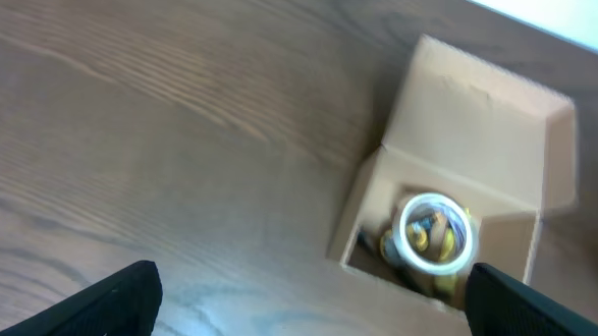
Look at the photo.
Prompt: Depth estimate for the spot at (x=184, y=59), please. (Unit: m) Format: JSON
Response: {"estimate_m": 0.465}

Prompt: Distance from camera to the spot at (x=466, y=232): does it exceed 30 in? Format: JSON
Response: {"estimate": false}

